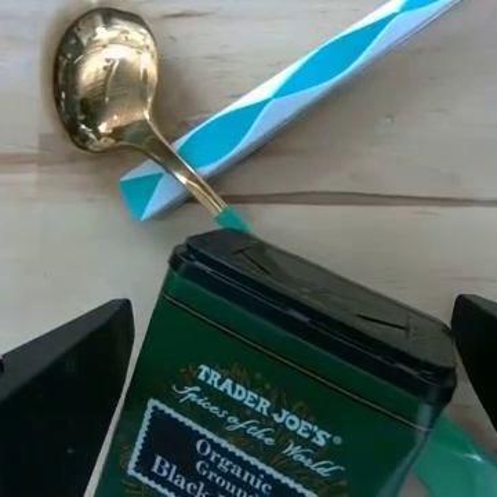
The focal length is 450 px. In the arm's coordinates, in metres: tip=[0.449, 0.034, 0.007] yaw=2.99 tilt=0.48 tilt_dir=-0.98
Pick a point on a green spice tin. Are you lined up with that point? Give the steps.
Green spice tin: pixel (285, 380)
Going straight down, the gripper lands at: (304, 323)
Error right in the image ≈ 0.004 m
Error up in the image ≈ -0.005 m
Image right, in the arm's axes = (cos(yaw), sin(yaw)) = (cos(2.99), sin(2.99)) = (-0.989, 0.151)
Image up, in the arm's axes = (-sin(yaw), cos(yaw)) = (-0.151, -0.989)
Move = error right × image right + error up × image up = 0.004 × (-0.989, 0.151) + (-0.005) × (-0.151, -0.989) = (-0.003, 0.006) m
Target = tip + move = (0.449, 0.034) + (-0.003, 0.006) = (0.446, 0.040) m
Length of the move = √((-0.003)² + 0.006²) = 0.007 m
Lined up (within 0.02 m)? 0.007 < 0.02, so yes
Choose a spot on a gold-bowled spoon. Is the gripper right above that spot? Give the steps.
Gold-bowled spoon: pixel (105, 76)
Going straight down, the gripper lands at: (304, 323)
Error right in the image ≈ -0.057 m
Error up in the image ≈ 0.066 m
Image right, in the arm's axes = (cos(yaw), sin(yaw)) = (cos(2.99), sin(2.99)) = (-0.989, 0.151)
Image up, in the arm's axes = (-sin(yaw), cos(yaw)) = (-0.151, -0.989)
Move = error right × image right + error up × image up = -0.057 × (-0.989, 0.151) + 0.066 × (-0.151, -0.989) = (0.046, -0.074) m
Target = tip + move = (0.449, 0.034) + (0.046, -0.074) = (0.495, -0.040) m
Length of the move = √(0.046² + (-0.074)²) = 0.087 m
Lined up (within 0.02 m)? 0.087 ≥ 0.02, so no
